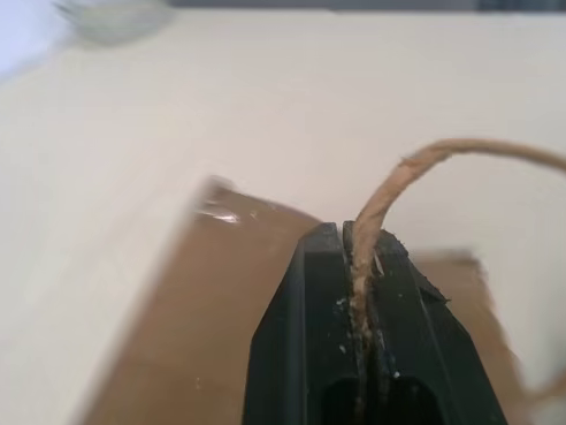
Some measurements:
is the surface at x=367, y=326 further away than 4.8 cm from cam

yes

Depth of the surface at x=419, y=340 from the viewer? Measure in cm.

6.1

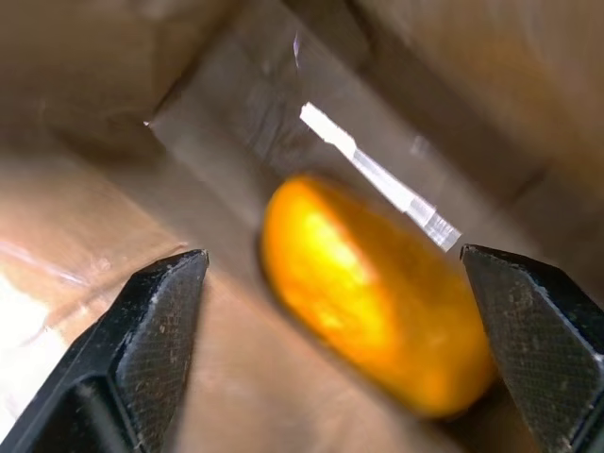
is the surface at x=380, y=334 further away than 7.1 cm from cam

yes

Depth of the surface at x=227, y=219 from the viewer? Measure in cm.

14.0

